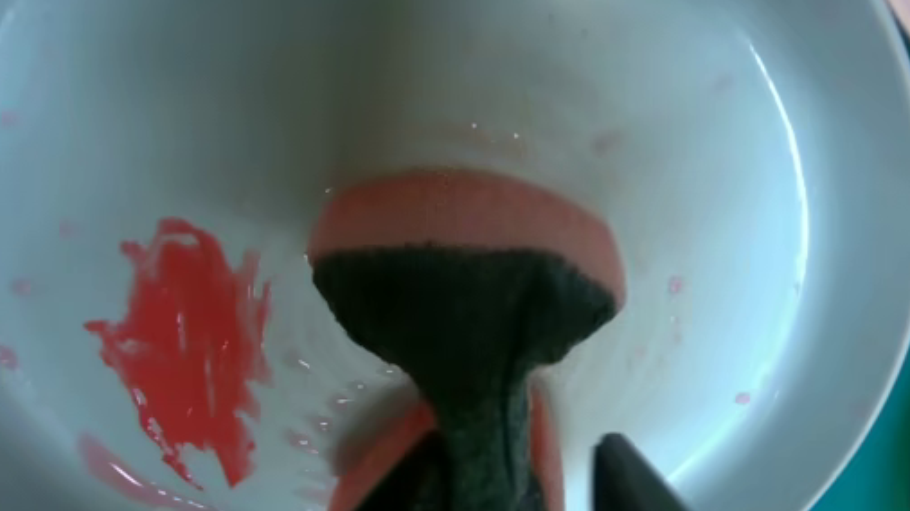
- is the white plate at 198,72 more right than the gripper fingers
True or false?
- False
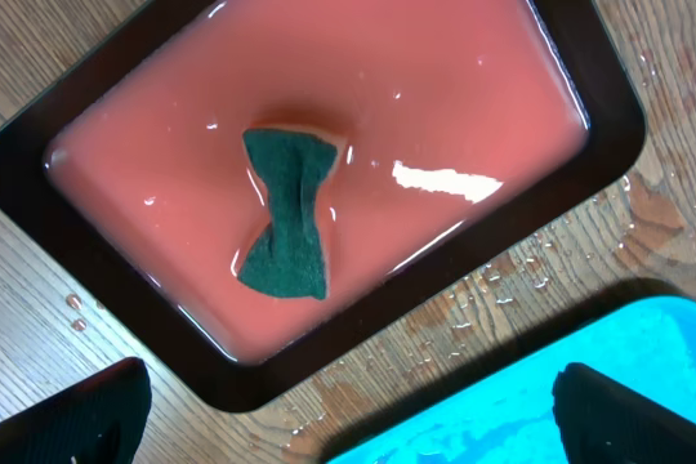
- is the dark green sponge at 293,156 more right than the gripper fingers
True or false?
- False
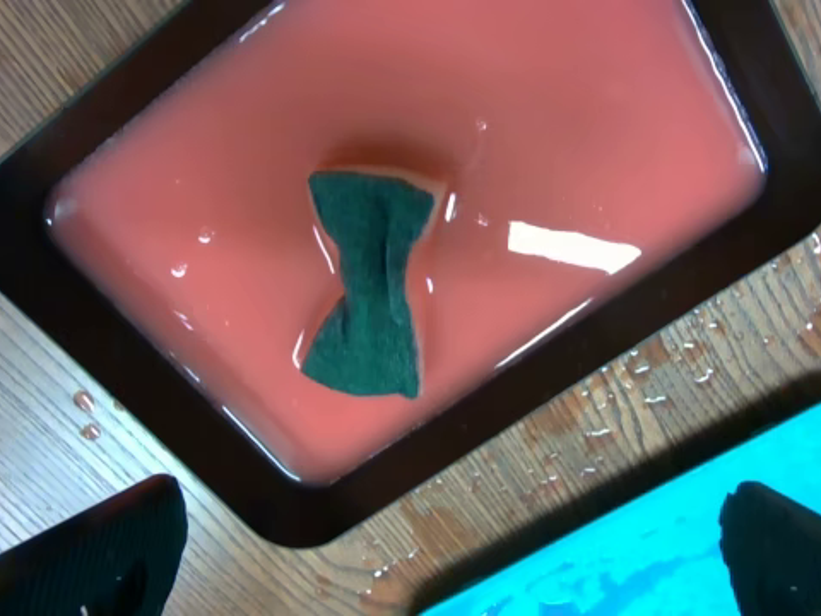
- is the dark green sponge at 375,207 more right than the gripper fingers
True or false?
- False
